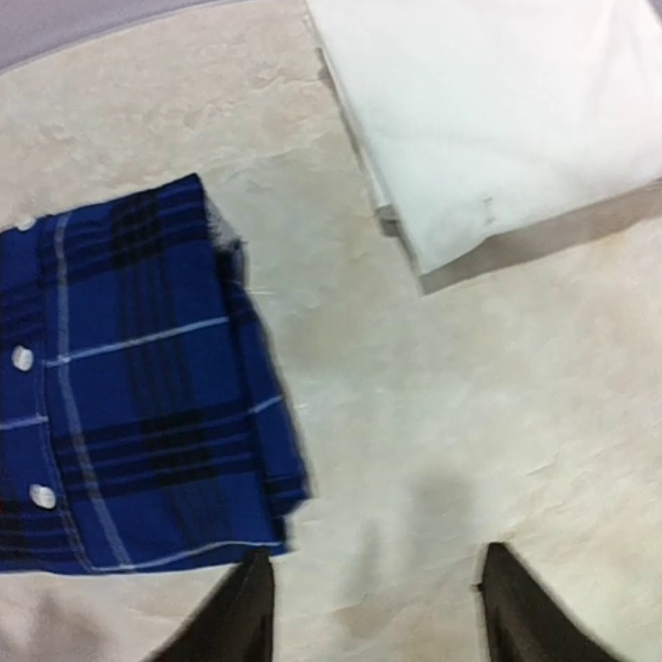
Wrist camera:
Question: Would a small leftward step of the gripper, as seen by the wrist camera, shrink its side-to-side gap to the small white button @ [42, 496]?
A) no B) yes
Answer: B

Question: If a pan meant to centre the plaid shirt @ [108, 433] went the wrong way, which edge of the view would the plaid shirt @ [108, 433] drift toward, left or right?
A) left B) right
Answer: A

